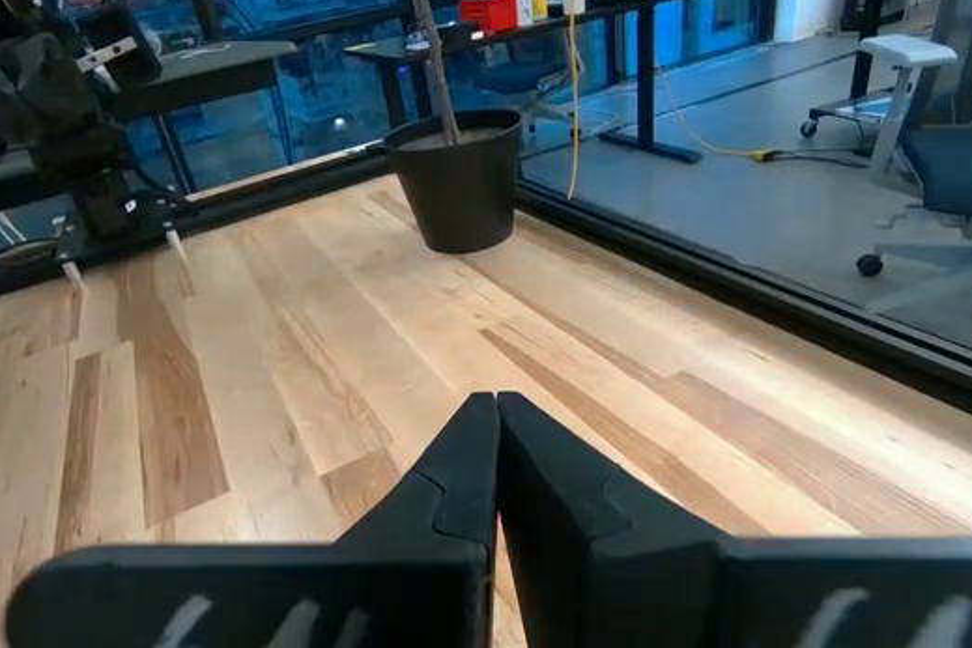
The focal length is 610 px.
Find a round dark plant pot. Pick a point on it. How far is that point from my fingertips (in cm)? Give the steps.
Where the fingertips would meet: at (504, 417), depth: about 10.9 cm
Round dark plant pot: at (458, 180), depth: about 49.9 cm
Ahead = object depth - fingertip depth = 49.9 - 10.9 = 39.0 cm
Right of the fingertips: about 0.1 cm
Down from the fingertips: about -12.8 cm
Total distance = sqrt(ahead^2 + right^2 + down^2) = sqrt(39.0^2 + 0.1^2 + (-12.8)^2) = 41.0 cm
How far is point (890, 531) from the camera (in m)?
0.241
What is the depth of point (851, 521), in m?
0.249
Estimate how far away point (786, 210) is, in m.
2.604
